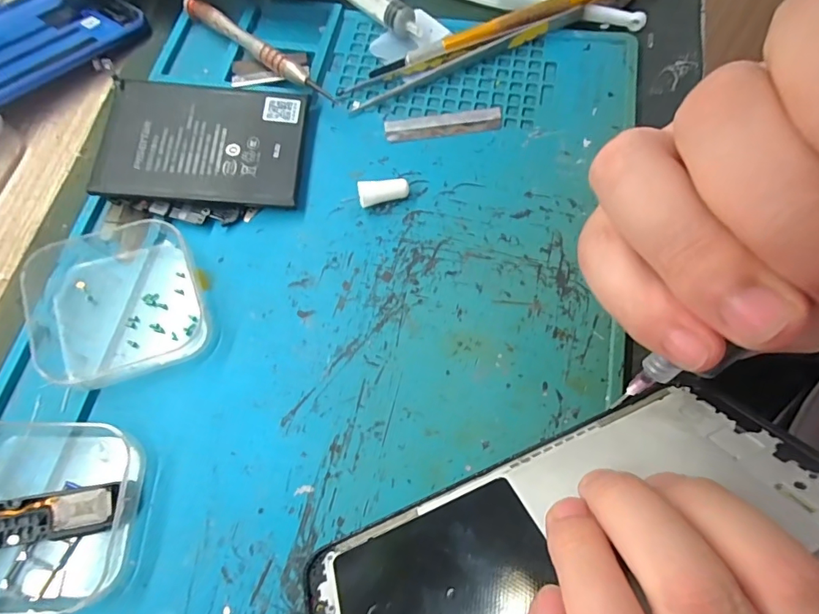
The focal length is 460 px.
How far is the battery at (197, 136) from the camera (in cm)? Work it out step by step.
Edges: (102, 136), (301, 156)
Actual size ≈ 9.3 cm
Size in pixels = √((301 - 102)² + (156 - 136)²) = 200 px
Distance from the camera = focal length · actual size / size in pixels = 460 · 9.3 / 200 = 21.4 cm
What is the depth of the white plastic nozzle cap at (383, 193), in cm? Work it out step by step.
Edges: (358, 195), (410, 190)
Actual size ≈ 2.4 cm
Size in pixels = √((410 - 358)² + (195 - 190)²) = 52 px
Distance from the camera = focal length · actual size / size in pixels = 460 · 2.4 / 52 = 21.2 cm
